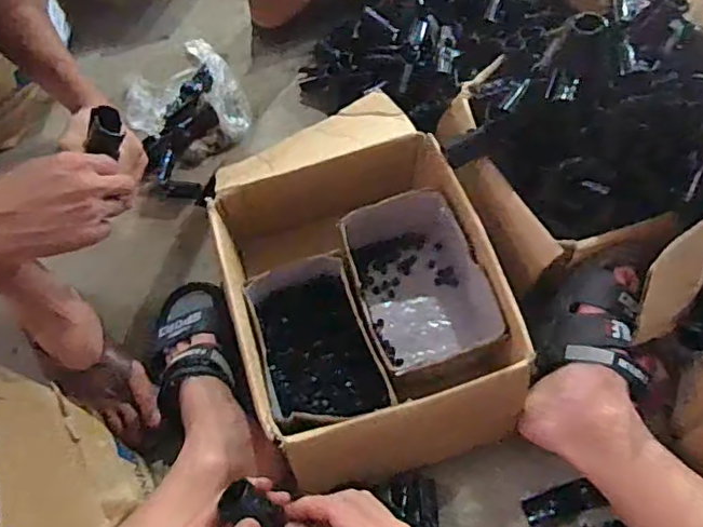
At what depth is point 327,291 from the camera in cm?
75.5

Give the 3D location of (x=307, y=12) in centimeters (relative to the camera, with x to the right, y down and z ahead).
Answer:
(-7.3, -41.2, 99.4)

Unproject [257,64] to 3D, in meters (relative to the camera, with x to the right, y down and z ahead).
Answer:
(-0.159, -0.337, 1.020)

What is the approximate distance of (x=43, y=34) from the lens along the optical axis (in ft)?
2.37

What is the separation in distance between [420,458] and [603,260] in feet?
1.01

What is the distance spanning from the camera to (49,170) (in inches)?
20.83

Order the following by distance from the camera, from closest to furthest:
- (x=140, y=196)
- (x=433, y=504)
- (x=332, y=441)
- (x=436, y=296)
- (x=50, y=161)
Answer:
1. (x=50, y=161)
2. (x=332, y=441)
3. (x=433, y=504)
4. (x=436, y=296)
5. (x=140, y=196)

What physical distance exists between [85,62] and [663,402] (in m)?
1.00

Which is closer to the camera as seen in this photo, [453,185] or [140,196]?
[453,185]

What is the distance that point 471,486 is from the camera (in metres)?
0.71

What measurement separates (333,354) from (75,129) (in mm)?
386

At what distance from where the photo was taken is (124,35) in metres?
1.06

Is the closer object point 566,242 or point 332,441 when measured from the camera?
point 332,441

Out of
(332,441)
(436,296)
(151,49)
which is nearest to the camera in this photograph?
(332,441)

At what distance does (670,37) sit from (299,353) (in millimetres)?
538

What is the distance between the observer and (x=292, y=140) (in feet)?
2.75

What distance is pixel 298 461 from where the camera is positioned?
0.62 meters

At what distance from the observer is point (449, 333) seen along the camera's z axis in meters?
0.78

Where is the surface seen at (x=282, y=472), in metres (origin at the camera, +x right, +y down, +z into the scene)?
(-0.073, 0.222, 0.642)

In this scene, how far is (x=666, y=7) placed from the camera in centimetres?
64.1

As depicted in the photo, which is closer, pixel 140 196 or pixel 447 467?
pixel 447 467

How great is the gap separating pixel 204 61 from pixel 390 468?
0.70 metres

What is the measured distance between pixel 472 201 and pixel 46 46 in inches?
21.24
